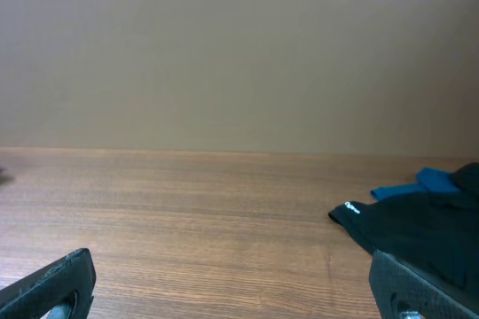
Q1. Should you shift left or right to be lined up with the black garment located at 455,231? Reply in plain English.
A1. Easy: right.

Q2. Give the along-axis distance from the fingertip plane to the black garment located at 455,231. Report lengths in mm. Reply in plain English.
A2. 225 mm in the pointing direction.

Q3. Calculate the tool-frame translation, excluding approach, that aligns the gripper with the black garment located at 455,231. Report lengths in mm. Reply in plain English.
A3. You'd move 278 mm right and 167 mm down.

